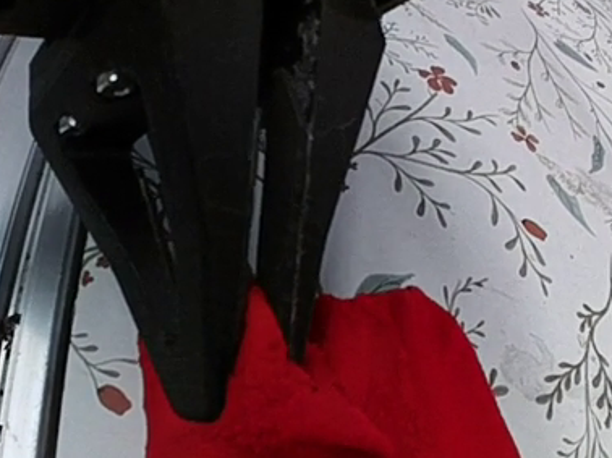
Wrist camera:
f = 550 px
Estimate the camera's range to the spot at [582, 186].

222 mm.

Which one is farther, camera-wise: the spot at [17, 269] or the spot at [136, 266]?

The spot at [17, 269].

Along the viewing direction, how far away is the spot at [140, 368]?

125 mm.

what depth is the spot at [70, 295] at

131 mm.

Given the spot at [308, 44] and the spot at [352, 254], return the one closer to the camera.

The spot at [308, 44].

